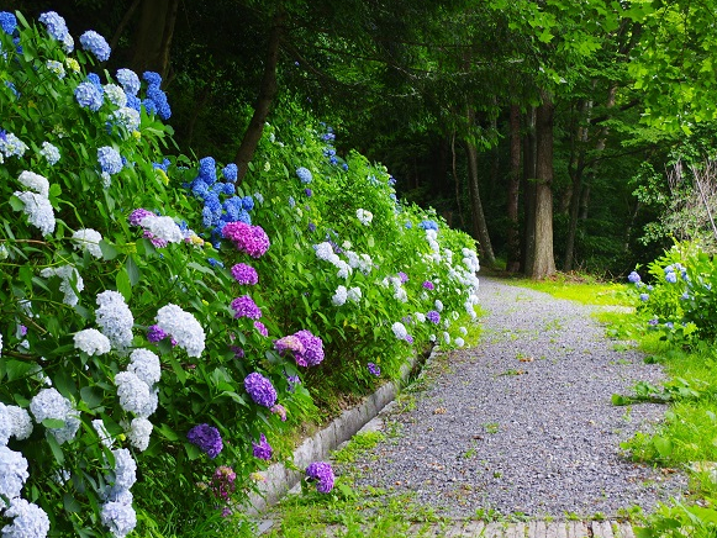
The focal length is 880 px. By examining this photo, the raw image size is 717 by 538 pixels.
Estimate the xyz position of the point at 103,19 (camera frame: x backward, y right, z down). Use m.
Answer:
(-6.62, -1.92, -1.87)

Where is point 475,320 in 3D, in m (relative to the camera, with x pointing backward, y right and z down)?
(-10.68, 1.43, 0.63)

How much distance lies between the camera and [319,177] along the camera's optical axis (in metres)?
7.08

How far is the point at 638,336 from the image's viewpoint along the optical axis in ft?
28.9

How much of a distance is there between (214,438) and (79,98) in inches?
52.5

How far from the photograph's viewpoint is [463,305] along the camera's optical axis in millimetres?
9038

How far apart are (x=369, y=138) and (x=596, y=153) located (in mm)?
9804

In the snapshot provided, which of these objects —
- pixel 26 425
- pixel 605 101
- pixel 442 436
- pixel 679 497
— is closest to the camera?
pixel 26 425

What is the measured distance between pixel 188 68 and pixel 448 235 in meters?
4.46

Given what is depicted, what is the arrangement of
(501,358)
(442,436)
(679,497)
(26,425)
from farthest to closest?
1. (501,358)
2. (442,436)
3. (679,497)
4. (26,425)

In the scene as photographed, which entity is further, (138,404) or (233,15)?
(233,15)

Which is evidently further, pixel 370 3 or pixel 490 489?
pixel 370 3

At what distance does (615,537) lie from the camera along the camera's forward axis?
3.33 m

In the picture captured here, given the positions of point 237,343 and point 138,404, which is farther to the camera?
point 237,343

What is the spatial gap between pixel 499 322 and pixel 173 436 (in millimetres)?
7956

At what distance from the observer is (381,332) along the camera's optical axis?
19.6 ft

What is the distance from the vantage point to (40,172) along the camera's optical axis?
3.14 meters

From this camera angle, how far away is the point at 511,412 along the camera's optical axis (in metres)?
5.87

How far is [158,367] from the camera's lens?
2716 mm

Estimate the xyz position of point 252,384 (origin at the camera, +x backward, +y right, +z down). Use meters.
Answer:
(-3.29, -0.40, 0.44)

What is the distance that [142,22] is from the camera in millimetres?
6026

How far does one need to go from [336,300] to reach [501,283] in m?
13.1

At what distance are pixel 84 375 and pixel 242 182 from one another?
3528mm
